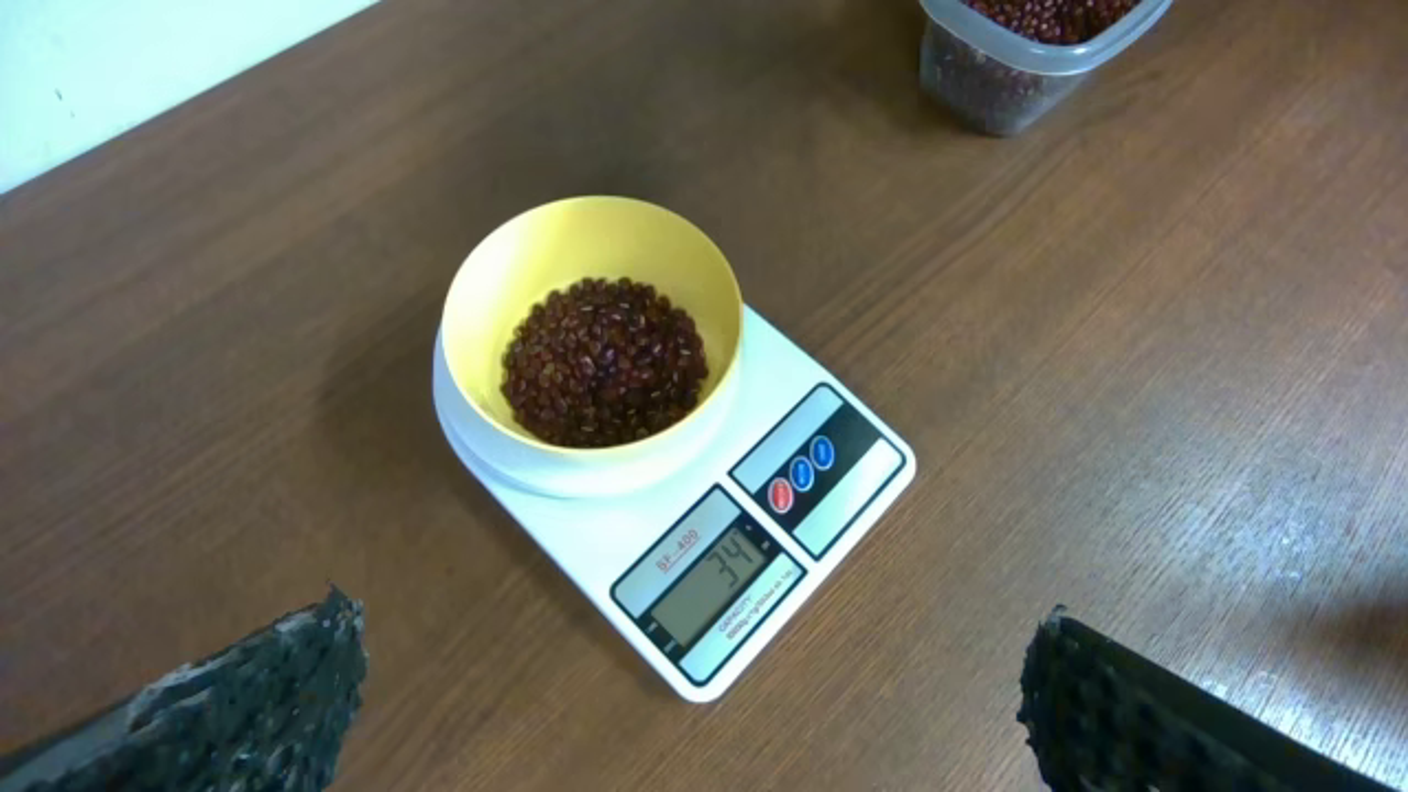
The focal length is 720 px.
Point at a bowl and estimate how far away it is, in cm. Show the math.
Location: (608, 238)
Opposite edges: (591, 196), (591, 493)
Span in the image = 493 - 196 = 297 px
Actual span ≈ 12.8 cm
Depth = focal length * actual span / span in the image = 720 * 12.8 / 297 = 31.0 cm
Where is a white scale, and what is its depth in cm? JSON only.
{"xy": [700, 553], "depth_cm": 30.9}
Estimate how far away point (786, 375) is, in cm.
34.6
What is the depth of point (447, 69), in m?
0.467
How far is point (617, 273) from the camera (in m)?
0.335
